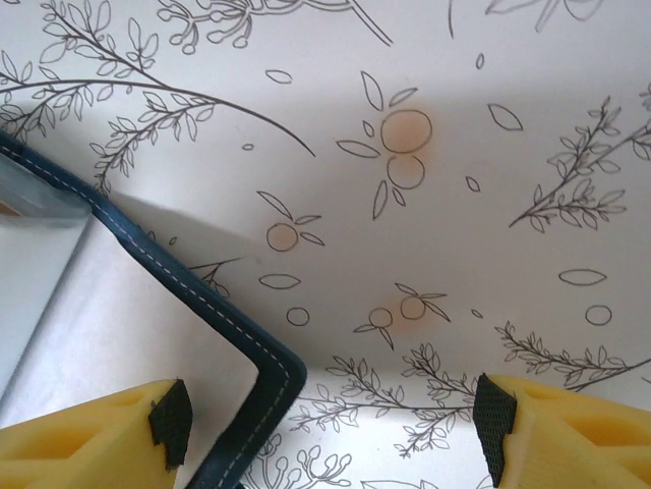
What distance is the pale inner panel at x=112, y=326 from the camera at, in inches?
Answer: 4.4
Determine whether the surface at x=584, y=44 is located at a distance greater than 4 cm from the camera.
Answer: Yes
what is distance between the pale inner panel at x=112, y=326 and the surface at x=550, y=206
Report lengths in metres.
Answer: 0.122
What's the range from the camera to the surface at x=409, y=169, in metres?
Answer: 0.102
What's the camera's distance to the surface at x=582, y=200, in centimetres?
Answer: 9.9
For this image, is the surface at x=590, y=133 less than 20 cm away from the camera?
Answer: Yes
